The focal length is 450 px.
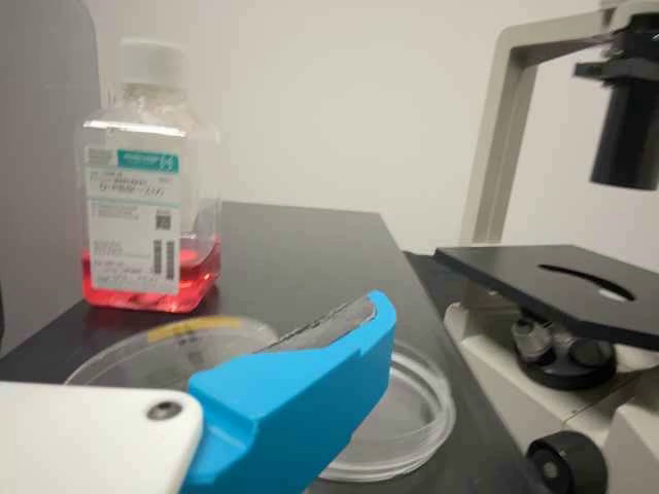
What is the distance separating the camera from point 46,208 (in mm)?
291

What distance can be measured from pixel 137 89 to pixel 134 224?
8.3 centimetres

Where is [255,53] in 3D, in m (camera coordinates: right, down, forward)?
(-0.169, -0.441, 1.031)

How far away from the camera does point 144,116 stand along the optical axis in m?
0.27

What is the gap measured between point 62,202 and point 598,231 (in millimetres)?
1171

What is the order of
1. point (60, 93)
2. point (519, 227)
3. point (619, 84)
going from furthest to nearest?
point (519, 227) > point (619, 84) > point (60, 93)

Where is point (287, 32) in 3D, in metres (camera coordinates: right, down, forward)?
(-0.095, -0.481, 1.018)

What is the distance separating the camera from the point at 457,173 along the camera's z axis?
3.589ft

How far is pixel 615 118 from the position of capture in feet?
1.09

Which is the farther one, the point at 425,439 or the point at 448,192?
the point at 448,192

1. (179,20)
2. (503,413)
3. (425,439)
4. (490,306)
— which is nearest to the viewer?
(425,439)

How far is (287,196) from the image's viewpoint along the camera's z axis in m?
1.12

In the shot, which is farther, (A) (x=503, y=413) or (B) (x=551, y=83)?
(B) (x=551, y=83)

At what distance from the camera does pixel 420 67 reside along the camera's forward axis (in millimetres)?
1034

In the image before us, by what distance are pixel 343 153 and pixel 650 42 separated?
2.654 feet

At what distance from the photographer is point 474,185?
47.2cm

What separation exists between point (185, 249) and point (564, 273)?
317mm

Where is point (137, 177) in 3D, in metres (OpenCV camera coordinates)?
(-0.116, -0.041, 0.271)

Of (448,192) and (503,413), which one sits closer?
(503,413)

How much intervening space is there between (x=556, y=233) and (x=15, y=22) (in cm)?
114.1

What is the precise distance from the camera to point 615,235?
1.12 meters

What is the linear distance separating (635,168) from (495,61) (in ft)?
0.59

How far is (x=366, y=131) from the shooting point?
1070mm
